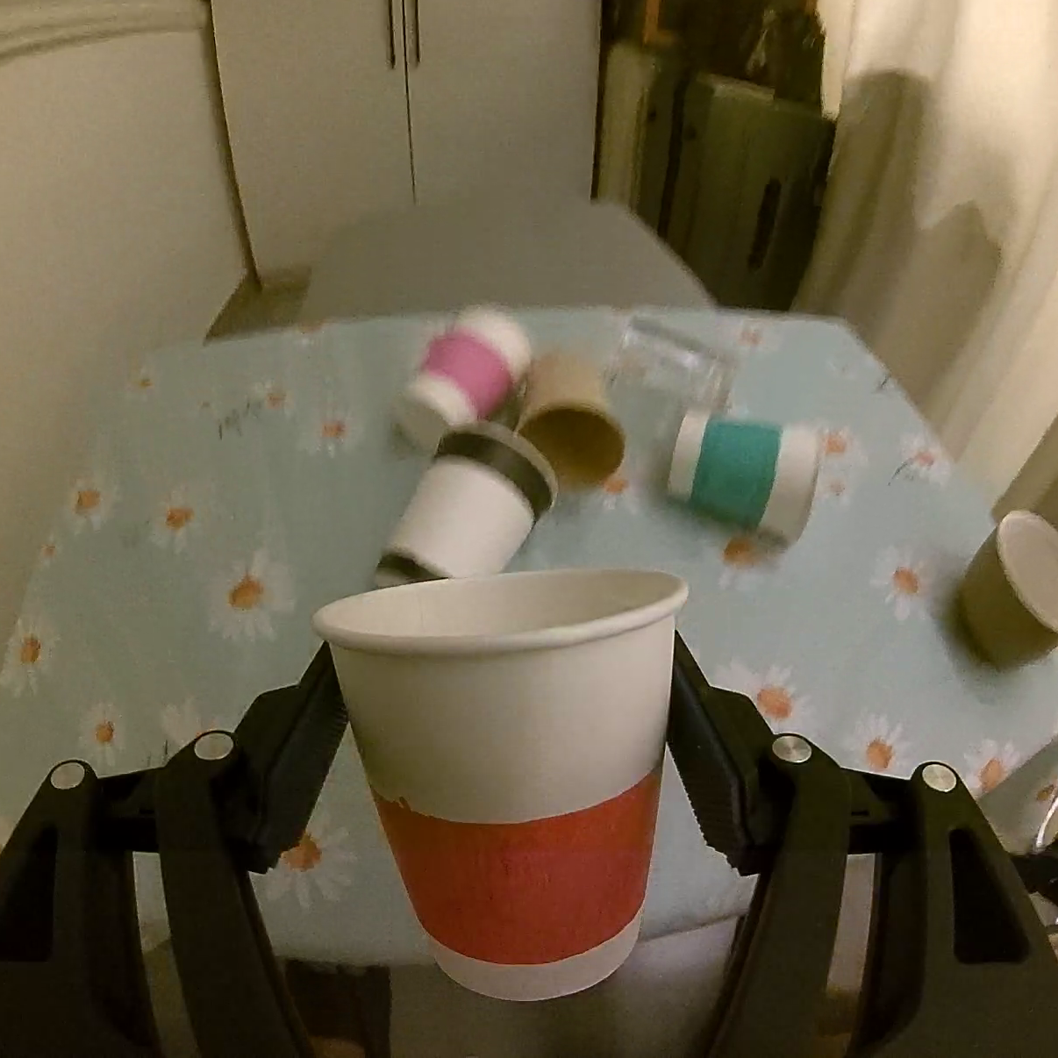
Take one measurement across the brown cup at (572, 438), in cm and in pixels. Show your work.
True span ≈ 9.5 cm
Endpoints: (542, 355), (589, 485)
Apparent span = √((589 - 542)² + (485 - 355)²) = 138 px
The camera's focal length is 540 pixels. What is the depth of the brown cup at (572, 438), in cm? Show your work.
Depth = focal length · true span / apparent span = 540 · 9.5 / 138 = 37.2 cm
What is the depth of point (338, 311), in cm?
60.8
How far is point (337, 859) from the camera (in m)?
0.205
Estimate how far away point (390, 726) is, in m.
0.078
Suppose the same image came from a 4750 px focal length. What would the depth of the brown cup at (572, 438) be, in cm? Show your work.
Depth = focal length · true span / apparent span = 4750 · 9.5 / 138 = 327.0 cm
